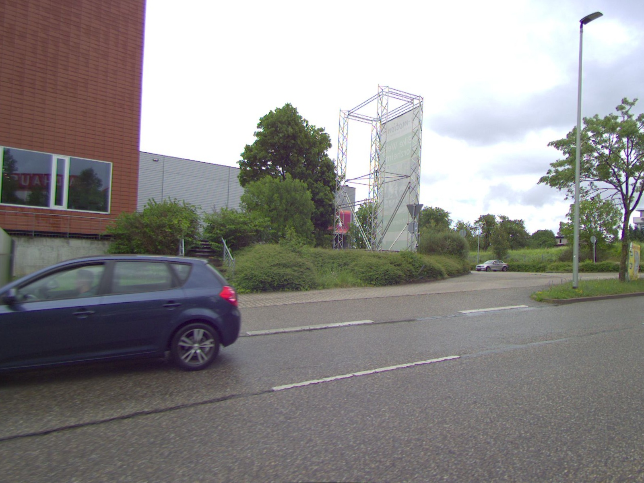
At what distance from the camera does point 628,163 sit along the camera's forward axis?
17.2 meters

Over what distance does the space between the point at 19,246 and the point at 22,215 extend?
2245mm

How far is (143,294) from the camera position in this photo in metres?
5.07

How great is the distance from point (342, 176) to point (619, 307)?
16.4 meters

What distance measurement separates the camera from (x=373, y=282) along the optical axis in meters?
15.6

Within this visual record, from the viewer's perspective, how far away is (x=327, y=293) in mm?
12780

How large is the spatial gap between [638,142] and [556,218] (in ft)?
76.6

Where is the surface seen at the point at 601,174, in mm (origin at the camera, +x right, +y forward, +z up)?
(12966, 18092, 2972)

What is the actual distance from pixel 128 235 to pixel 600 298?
1870 centimetres

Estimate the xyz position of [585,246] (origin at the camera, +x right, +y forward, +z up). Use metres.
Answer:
(24.74, 36.58, -0.48)

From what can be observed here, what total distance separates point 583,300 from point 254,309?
11917 millimetres

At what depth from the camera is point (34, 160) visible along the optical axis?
2801 centimetres

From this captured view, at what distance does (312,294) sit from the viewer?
41.1 ft

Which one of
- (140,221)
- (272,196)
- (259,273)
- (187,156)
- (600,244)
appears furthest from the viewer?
(187,156)

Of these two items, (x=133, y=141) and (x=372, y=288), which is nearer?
(x=372, y=288)

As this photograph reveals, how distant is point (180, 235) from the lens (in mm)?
16319

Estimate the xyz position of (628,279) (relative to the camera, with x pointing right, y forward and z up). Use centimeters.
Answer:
(1400, 1774, -165)

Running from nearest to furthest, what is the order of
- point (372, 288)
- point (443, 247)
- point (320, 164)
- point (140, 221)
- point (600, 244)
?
point (372, 288), point (140, 221), point (443, 247), point (320, 164), point (600, 244)

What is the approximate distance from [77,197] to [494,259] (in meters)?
44.7

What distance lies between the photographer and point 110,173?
2075 centimetres

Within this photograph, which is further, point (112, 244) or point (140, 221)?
point (112, 244)

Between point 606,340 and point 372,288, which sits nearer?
point 606,340

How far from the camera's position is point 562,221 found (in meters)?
38.6
